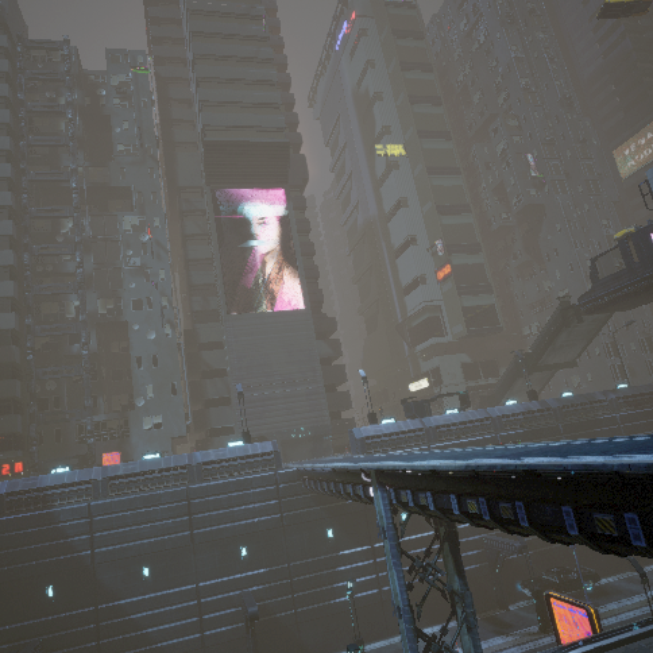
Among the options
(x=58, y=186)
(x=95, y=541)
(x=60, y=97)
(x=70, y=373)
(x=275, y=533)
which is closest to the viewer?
(x=95, y=541)

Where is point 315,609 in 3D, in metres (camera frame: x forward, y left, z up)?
(26.95, 0.79, -18.55)

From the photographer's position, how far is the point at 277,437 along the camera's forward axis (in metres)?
40.6

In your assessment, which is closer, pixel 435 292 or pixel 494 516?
pixel 494 516

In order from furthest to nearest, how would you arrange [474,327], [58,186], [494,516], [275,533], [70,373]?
[474,327], [58,186], [70,373], [275,533], [494,516]

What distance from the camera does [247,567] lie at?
87.5 feet

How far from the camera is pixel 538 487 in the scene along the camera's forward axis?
9.46 m

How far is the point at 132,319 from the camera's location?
4140cm

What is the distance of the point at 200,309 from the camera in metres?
45.3

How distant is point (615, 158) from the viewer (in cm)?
8719

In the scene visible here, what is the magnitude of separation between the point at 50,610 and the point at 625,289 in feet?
144

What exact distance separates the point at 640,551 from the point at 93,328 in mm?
42816

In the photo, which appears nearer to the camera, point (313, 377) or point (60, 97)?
point (313, 377)

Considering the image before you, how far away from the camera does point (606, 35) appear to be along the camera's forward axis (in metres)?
88.8

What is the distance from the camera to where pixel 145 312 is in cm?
4197

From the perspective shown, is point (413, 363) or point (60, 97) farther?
point (413, 363)

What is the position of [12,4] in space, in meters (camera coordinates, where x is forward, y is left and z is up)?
(46.92, 34.43, 35.02)

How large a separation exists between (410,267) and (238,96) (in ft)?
102

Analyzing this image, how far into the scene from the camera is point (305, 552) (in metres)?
28.1

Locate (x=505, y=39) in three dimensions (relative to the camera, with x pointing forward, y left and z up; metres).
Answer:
(73.19, -26.89, 43.62)

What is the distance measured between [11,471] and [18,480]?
12.3 m

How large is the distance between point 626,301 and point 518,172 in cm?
3847

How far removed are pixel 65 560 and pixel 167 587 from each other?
252 inches
